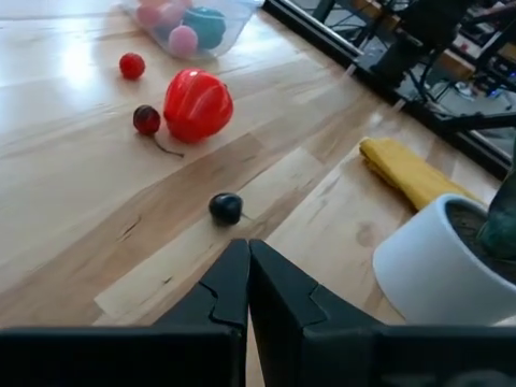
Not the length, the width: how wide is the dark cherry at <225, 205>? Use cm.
2 centimeters

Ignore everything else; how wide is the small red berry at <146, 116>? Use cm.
2 centimeters

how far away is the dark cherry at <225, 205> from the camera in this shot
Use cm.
25 centimeters

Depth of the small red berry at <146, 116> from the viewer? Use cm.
28 centimeters

